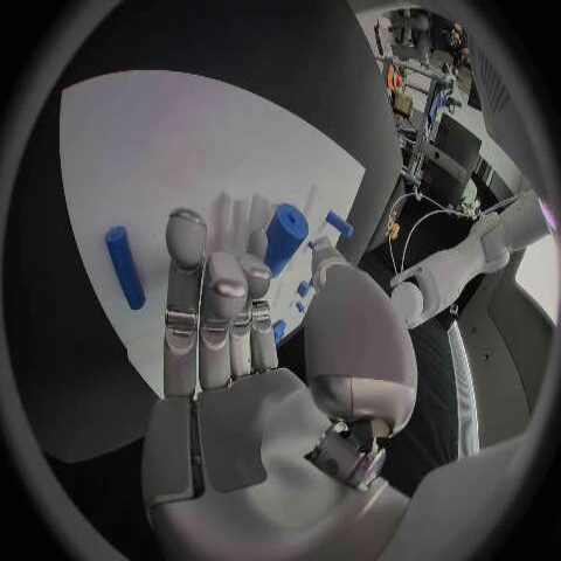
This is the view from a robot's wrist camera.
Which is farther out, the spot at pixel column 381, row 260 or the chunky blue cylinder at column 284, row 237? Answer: spot at pixel column 381, row 260
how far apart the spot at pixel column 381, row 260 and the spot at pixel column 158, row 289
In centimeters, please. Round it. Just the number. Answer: 305
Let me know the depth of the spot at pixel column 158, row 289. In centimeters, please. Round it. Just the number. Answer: 11
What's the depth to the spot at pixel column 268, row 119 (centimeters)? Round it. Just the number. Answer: 10
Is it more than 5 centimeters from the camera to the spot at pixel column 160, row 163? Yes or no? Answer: Yes
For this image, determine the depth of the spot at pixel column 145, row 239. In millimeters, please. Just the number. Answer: 88
